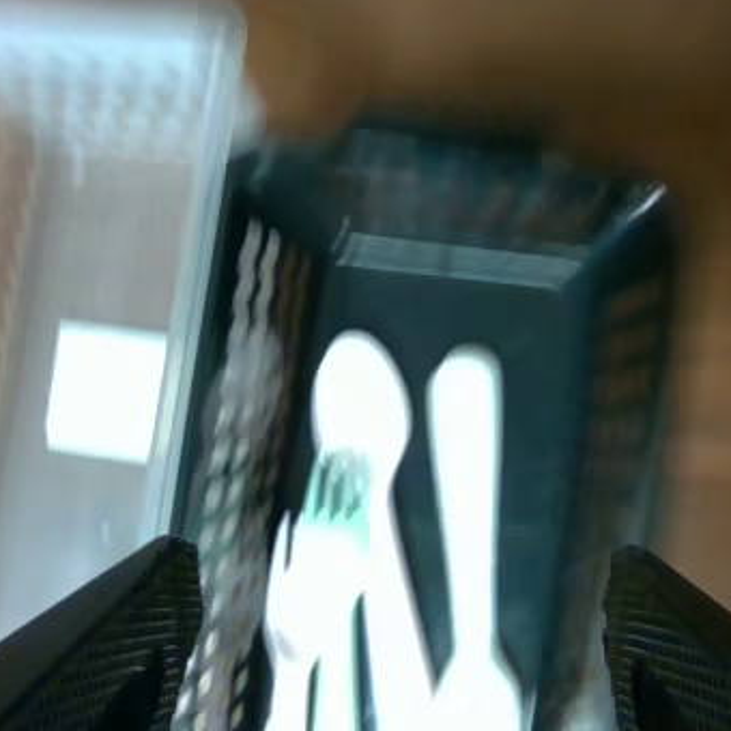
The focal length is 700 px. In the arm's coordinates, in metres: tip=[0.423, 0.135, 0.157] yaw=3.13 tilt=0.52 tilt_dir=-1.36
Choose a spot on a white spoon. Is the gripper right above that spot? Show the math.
White spoon: pixel (474, 407)
Spot straight below the gripper: (456, 472)
Error right in the image ≈ 0.007 m
Error up in the image ≈ 0.023 m
Image right, in the arm's axes = (cos(yaw), sin(yaw)) = (cos(3.13), sin(3.13)) = (-1.000, 0.012)
Image up, in the arm's axes = (-sin(yaw), cos(yaw)) = (-0.012, -1.000)
Move = error right * image right + error up * image up = 0.007 * (-1.000, 0.012) + 0.023 * (-0.012, -1.000) = (-0.007, -0.023) m
Goal = tip + move = (0.423, 0.135) + (-0.007, -0.023) = (0.416, 0.112) m
Distance to move = sqrt((-0.007)^2 + (-0.023)^2) = 0.024 m
Lined up (within 0.02 m)? 0.024 >= 0.02, so no
